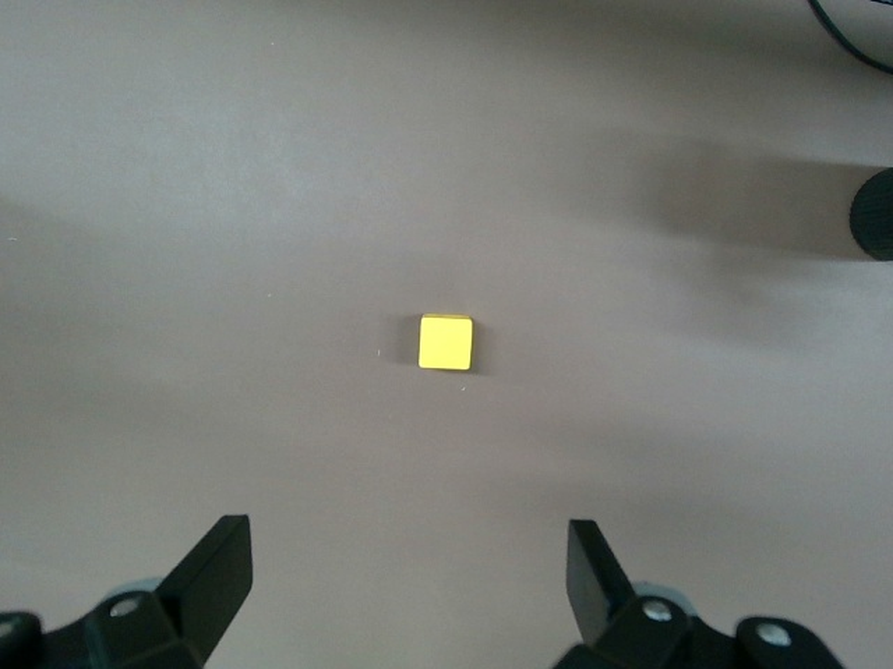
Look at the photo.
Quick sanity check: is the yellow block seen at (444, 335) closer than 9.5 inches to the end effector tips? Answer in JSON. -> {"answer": false}
